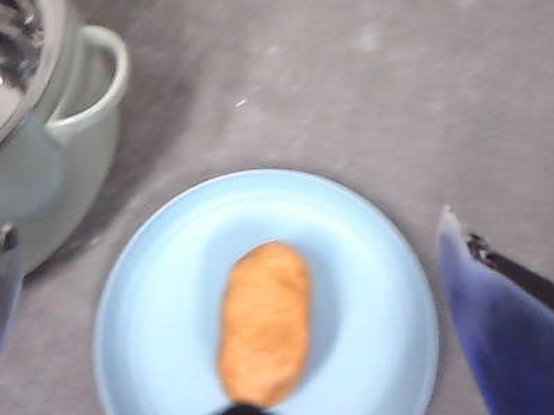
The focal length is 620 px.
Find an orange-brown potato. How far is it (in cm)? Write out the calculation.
Location: (264, 346)
Endpoints: (259, 406), (272, 241)
Apparent span = √((272 - 259)² + (406 - 241)²) = 166 px
Actual span ≈ 8.8 cm
Distance = focal length · actual span / apparent span = 620 · 8.8 / 166 = 32.9 cm
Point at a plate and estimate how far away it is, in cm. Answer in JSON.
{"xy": [358, 401], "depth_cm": 36.1}
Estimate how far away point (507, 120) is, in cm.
44.2
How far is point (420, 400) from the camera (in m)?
0.345
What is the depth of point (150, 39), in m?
0.519
